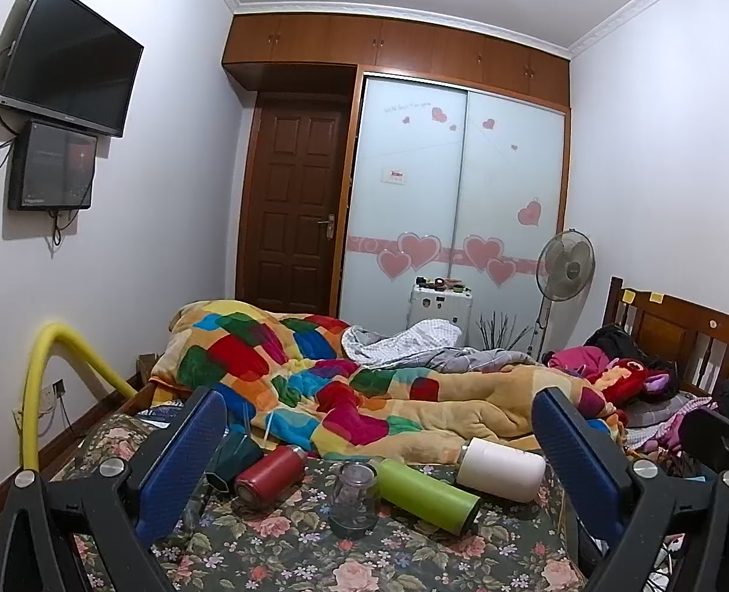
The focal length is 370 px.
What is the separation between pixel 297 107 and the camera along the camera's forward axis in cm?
281.2

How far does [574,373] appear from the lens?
43.40 inches

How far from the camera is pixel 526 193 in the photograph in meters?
2.317

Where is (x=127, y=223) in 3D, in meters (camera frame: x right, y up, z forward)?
(-1.191, 0.352, 1.528)

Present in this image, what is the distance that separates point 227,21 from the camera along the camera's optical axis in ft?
6.474

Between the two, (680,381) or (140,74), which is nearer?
(680,381)

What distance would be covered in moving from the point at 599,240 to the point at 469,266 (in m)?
0.907

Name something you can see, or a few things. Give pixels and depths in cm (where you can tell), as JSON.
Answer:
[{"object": "patchwork quilt", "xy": [319, 379], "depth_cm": 108.0}, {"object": "white bottle", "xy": [500, 468], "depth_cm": 49.6}, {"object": "dark green cup", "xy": [230, 459], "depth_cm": 48.8}, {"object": "yellow padded rail", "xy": [32, 389]}, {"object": "green bottle", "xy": [429, 495], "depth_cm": 45.9}, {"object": "floral bedspread", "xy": [354, 587], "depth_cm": 34.5}]

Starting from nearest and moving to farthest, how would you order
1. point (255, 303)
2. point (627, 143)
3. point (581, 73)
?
point (627, 143) < point (581, 73) < point (255, 303)

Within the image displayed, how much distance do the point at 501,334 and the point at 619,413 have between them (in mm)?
1552

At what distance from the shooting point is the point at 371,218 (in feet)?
7.876

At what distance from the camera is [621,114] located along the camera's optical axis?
1.545 m

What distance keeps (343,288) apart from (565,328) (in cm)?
155.8

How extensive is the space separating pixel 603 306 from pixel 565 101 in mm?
1565

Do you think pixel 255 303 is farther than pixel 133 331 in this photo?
Yes

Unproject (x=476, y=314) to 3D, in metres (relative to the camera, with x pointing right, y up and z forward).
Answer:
(0.780, -0.130, 2.465)

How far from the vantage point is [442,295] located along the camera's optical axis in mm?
2122

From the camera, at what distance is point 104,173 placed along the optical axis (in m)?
1.262
